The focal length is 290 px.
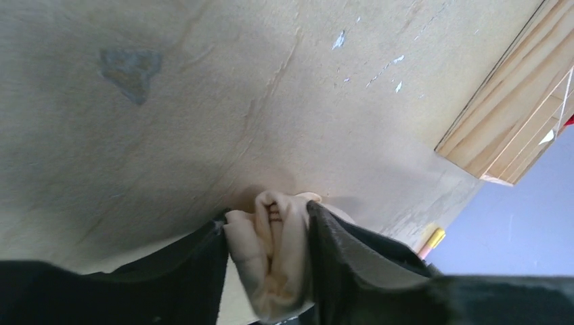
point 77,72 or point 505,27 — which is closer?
point 77,72

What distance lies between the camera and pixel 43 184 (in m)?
0.087

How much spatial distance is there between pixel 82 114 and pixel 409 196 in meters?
0.329

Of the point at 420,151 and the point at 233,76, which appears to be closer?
the point at 233,76

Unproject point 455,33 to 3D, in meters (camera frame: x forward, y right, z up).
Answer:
(0.187, 0.107, 0.086)

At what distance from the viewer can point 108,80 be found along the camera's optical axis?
0.268 feet

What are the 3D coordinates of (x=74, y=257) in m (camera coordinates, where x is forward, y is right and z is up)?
(0.108, -0.081, -0.035)

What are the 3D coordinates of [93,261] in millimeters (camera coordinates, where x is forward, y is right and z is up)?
(114, -79, -38)

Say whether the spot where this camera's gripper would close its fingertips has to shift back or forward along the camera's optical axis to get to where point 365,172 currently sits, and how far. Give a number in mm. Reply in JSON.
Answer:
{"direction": "forward", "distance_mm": 77}

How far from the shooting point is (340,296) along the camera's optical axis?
0.087 metres

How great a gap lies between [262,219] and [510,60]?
27.1cm

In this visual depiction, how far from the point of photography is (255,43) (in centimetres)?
10.3

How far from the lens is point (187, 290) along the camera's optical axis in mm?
83

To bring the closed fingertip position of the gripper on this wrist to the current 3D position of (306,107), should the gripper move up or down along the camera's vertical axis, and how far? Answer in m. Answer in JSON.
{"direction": "up", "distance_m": 0.052}

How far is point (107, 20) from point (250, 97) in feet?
0.174

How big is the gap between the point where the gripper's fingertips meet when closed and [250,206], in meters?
0.018

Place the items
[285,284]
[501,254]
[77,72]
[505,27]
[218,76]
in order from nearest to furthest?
[77,72] < [218,76] < [285,284] < [505,27] < [501,254]

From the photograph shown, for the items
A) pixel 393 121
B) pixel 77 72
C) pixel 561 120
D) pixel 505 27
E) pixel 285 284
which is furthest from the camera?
pixel 561 120

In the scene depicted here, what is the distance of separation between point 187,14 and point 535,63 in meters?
0.294

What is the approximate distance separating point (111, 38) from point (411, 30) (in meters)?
0.143

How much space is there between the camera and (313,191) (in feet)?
0.630

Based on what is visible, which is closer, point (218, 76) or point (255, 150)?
point (218, 76)

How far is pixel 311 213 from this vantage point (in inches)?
5.86

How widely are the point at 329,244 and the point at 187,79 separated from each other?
7.5 centimetres

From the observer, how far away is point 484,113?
0.269 metres

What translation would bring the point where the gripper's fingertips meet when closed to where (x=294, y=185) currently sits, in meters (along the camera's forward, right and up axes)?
(0.024, 0.009, 0.013)

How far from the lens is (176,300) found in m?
0.075
